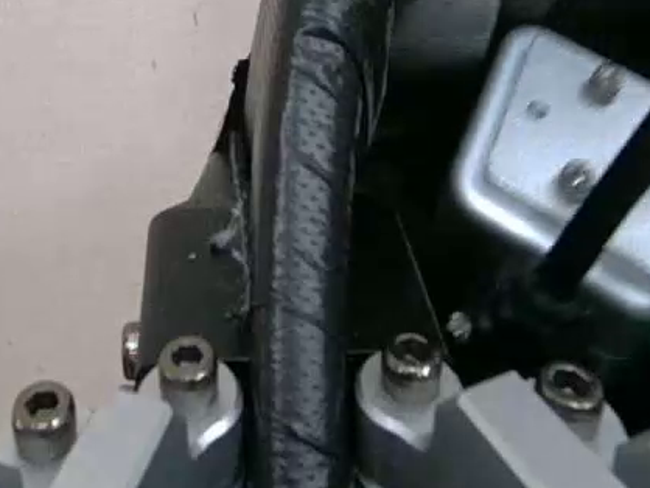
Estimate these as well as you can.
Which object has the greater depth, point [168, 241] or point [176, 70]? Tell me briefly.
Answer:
Farther: point [176, 70]
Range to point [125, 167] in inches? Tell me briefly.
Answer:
Approximately 17.9 inches.
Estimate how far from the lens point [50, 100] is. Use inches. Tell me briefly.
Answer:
I'd estimate 16.5 inches.
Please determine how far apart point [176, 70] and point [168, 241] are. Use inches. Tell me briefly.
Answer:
Approximately 12.7 inches.
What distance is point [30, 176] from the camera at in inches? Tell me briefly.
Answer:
Around 17.2 inches.
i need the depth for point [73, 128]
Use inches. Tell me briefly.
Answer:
Estimated at 17.0 inches.
